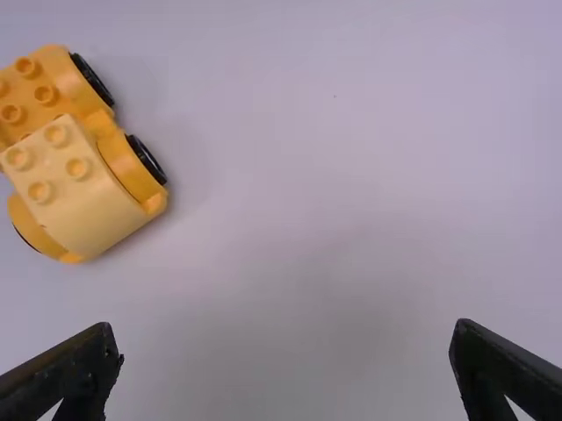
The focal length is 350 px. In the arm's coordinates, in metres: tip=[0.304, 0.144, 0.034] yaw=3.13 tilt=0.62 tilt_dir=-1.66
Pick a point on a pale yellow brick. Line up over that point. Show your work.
Pale yellow brick: pixel (58, 163)
Spot straight below the gripper: (276, 311)
Gap right in the image ≈ -0.085 m
Gap up in the image ≈ 0.060 m
Image right, in the arm's axes = (cos(yaw), sin(yaw)) = (cos(3.13), sin(3.13)) = (-1.000, 0.012)
Image up, in the arm's axes = (-sin(yaw), cos(yaw)) = (-0.012, -1.000)
Move = gap right × image right + gap up × image up = -0.085 × (-1.000, 0.012) + 0.060 × (-0.012, -1.000) = (0.084, -0.061) m
Target = tip + move = (0.304, 0.144) + (0.084, -0.061) = (0.388, 0.083) m
Distance to move = √(0.084² + (-0.061)²) = 0.104 m
Lined up before the move (within 0.02 m)? 0.104 ≥ 0.02, so no
